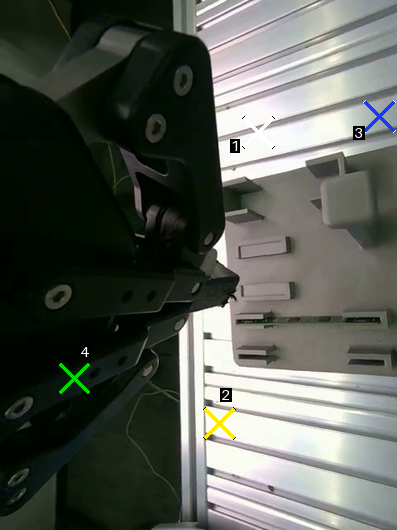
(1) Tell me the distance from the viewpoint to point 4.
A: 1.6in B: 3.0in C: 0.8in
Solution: B
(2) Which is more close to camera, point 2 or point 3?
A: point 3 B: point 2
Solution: A
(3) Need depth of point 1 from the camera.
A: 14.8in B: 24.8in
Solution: A
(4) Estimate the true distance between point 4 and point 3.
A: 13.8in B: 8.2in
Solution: A
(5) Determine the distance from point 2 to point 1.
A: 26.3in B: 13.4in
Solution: B
